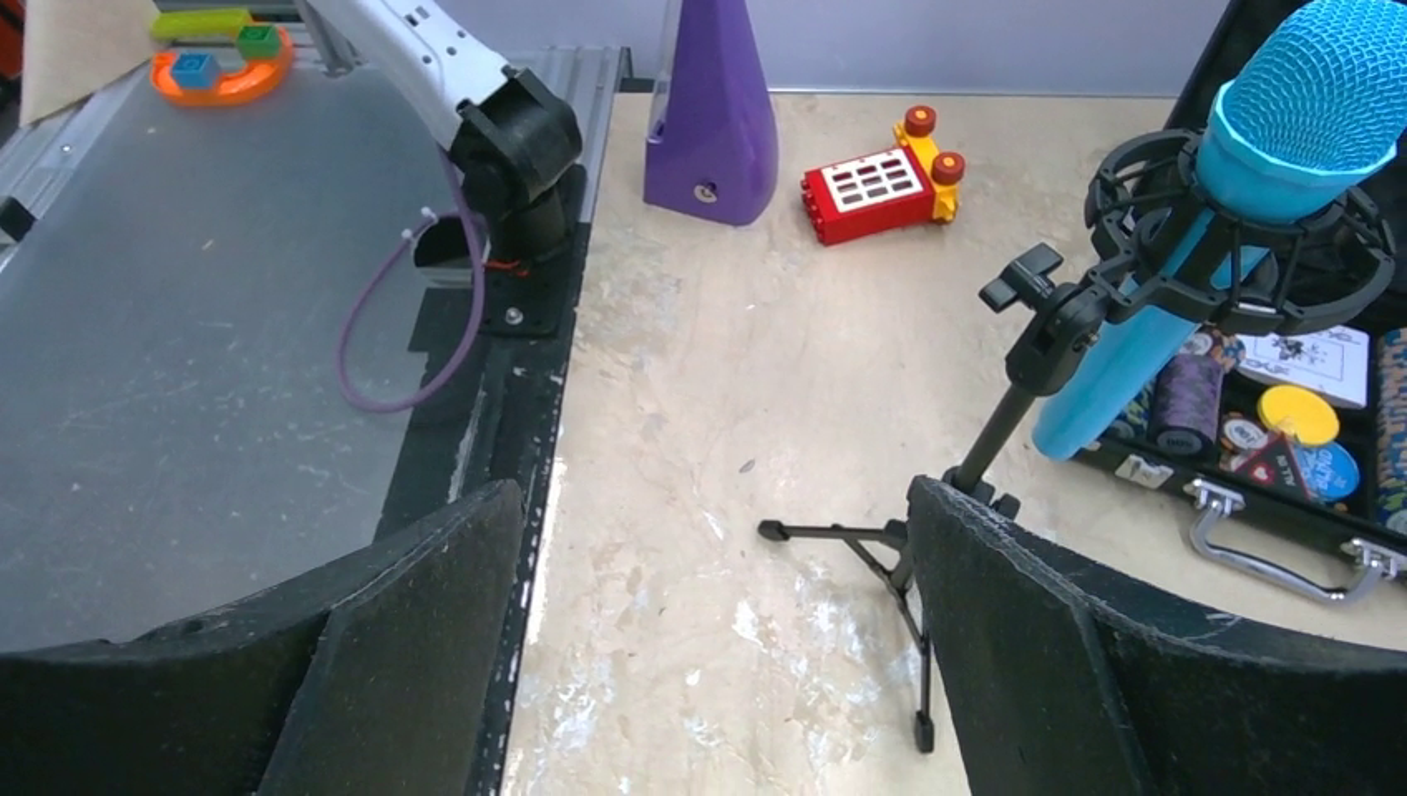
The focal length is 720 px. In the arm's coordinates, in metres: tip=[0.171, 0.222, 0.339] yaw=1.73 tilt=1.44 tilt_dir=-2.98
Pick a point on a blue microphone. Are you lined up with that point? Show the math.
Blue microphone: pixel (1306, 123)
Where the gripper would land, going straight down: (714, 787)
Offset right in the image ≈ 0.170 m
Offset up in the image ≈ 0.118 m
Image right, in the arm's axes = (cos(yaw), sin(yaw)) = (cos(1.73), sin(1.73)) = (-0.159, 0.987)
Image up, in the arm's axes = (-sin(yaw), cos(yaw)) = (-0.987, -0.159)
Move = offset right × image right + offset up × image up = 0.170 × (-0.159, 0.987) + 0.118 × (-0.987, -0.159) = (-0.143, 0.149) m
Goal = tip + move = (0.171, 0.222) + (-0.143, 0.149) = (0.028, 0.371) m
Length of the move = √((-0.143)² + 0.149²) = 0.207 m
Lined up (within 0.02 m)? 0.207 ≥ 0.02, so no
